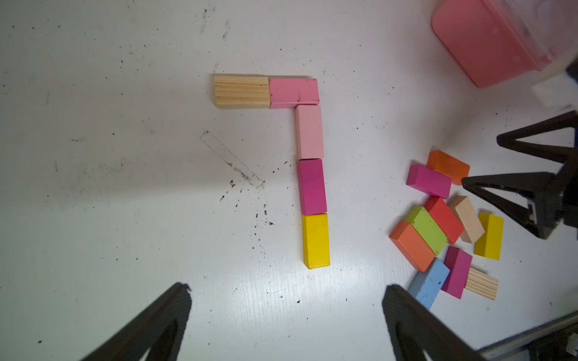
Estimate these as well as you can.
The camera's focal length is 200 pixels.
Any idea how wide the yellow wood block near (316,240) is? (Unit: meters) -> 0.030
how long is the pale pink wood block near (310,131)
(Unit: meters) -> 0.061
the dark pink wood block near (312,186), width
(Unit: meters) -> 0.031
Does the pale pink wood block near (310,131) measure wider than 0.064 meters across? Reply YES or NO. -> NO
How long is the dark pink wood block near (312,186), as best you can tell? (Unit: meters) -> 0.062
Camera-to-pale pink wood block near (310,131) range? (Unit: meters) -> 0.240
